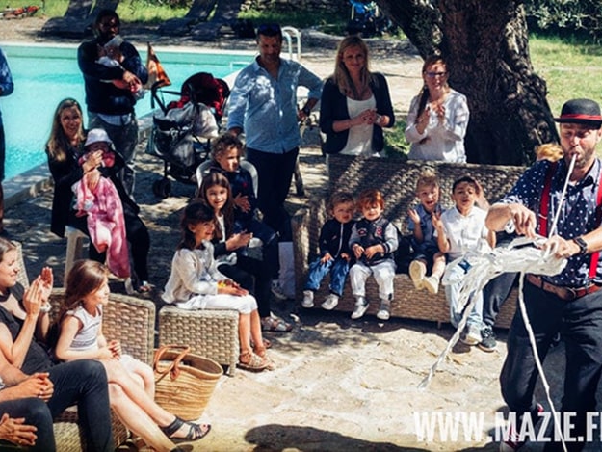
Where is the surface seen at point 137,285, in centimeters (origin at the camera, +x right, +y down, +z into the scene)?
(-125, 45, 762)

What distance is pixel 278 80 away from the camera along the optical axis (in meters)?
7.96

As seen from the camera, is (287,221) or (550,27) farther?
(550,27)

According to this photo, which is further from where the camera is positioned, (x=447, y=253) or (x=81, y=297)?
(x=447, y=253)

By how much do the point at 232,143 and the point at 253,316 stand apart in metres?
1.44

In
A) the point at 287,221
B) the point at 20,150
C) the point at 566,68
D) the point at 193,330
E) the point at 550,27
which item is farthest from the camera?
the point at 550,27

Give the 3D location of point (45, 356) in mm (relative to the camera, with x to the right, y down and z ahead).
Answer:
(-1316, 670, 5149)

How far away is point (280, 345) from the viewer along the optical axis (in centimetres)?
685

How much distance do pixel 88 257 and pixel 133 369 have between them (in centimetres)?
259

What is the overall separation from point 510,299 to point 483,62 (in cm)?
262

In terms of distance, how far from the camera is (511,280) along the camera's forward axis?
6784 mm

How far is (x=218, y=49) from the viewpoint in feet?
69.7

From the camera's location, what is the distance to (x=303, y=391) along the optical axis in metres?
6.17

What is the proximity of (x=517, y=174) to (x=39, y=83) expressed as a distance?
42.1 feet

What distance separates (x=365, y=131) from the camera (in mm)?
8183

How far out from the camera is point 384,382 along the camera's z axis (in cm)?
633

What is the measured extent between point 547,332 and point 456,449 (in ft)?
2.99

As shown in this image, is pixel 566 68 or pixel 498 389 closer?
pixel 498 389

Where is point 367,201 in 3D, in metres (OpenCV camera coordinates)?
(0.48, -0.17, 7.22)

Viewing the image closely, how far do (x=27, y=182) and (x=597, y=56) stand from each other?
14326 mm

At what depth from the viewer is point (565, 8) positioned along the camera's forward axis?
346 inches

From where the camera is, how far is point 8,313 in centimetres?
515

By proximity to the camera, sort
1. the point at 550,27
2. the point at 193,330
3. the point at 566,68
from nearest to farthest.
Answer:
the point at 193,330 → the point at 566,68 → the point at 550,27
